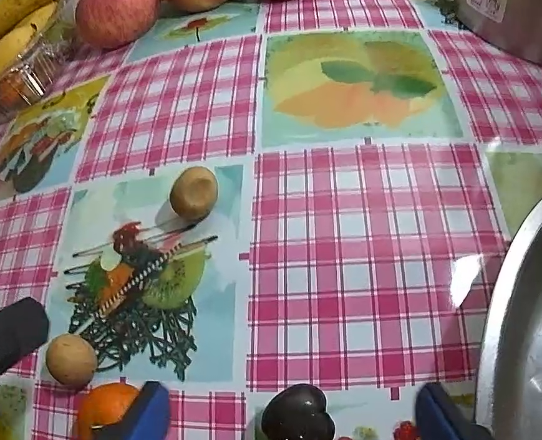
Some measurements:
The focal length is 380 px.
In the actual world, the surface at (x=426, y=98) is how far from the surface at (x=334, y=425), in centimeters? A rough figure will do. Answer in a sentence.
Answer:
The distance from the surface at (x=426, y=98) to the surface at (x=334, y=425) is 19 centimeters.
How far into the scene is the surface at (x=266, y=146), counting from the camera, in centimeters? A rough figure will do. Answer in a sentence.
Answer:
From where the picture was taken, the surface at (x=266, y=146) is about 22 centimeters away.
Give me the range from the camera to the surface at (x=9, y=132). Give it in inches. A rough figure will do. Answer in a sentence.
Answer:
From the lens, the surface at (x=9, y=132) is about 12 inches away.
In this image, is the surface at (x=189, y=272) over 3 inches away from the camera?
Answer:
yes
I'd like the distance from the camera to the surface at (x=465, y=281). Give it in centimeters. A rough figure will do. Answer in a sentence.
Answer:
The surface at (x=465, y=281) appears at a camera distance of 16 centimeters.
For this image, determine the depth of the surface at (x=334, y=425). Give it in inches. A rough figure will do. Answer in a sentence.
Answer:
From where the picture was taken, the surface at (x=334, y=425) is about 5 inches away.
